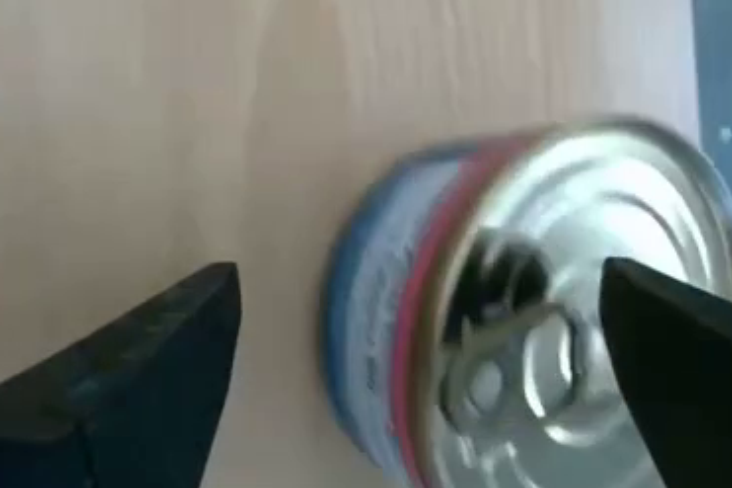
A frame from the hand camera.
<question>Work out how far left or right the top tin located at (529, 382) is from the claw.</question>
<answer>Right: 2.2 cm</answer>
